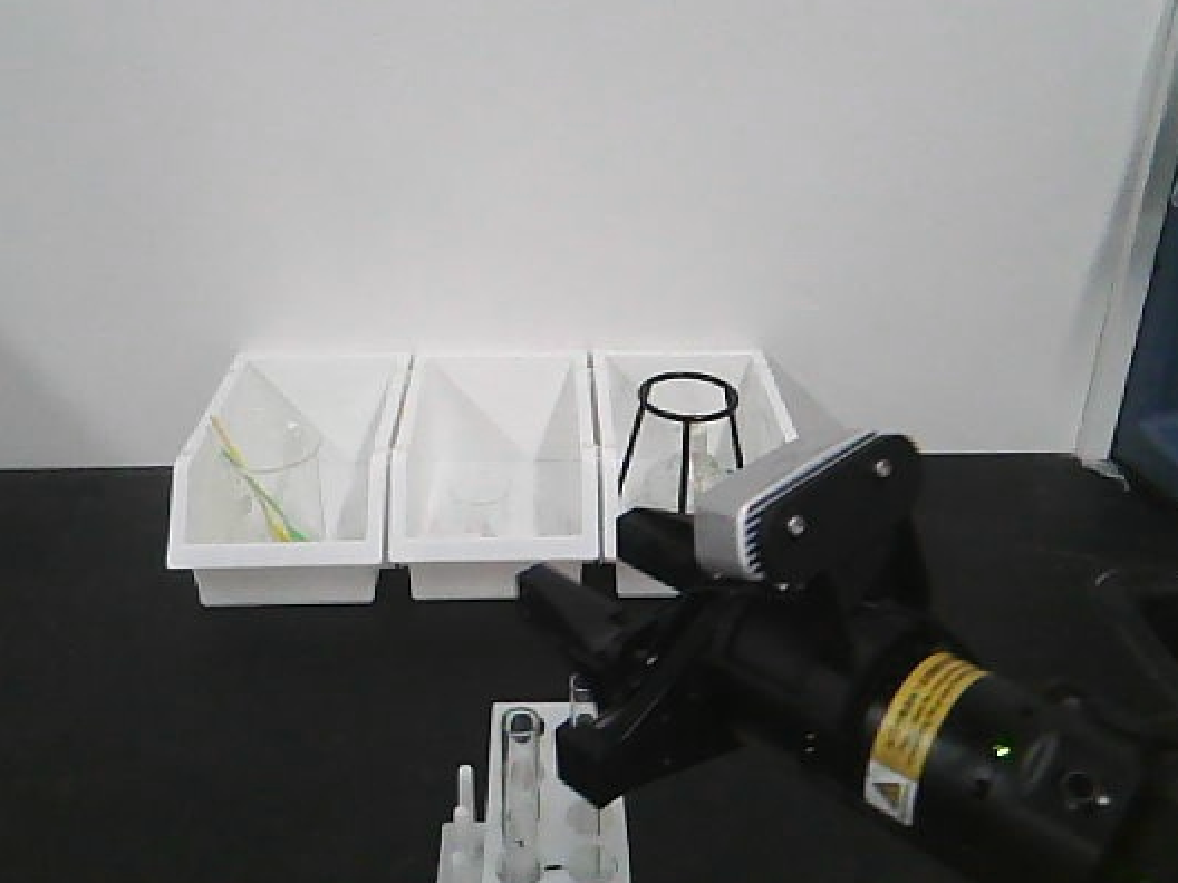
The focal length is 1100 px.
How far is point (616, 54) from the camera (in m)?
0.88
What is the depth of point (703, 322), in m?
0.98
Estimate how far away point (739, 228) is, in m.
0.94
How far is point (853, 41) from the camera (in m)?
0.89
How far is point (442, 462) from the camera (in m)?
1.02
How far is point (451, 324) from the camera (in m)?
0.97
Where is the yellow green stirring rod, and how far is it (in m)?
(284, 529), 0.901 m
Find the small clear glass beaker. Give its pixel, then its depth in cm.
(478, 518), 92.2 cm
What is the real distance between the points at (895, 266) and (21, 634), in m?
0.76
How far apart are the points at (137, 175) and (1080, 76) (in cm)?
78.7
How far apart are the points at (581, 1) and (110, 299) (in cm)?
48.2
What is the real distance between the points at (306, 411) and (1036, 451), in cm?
68.6
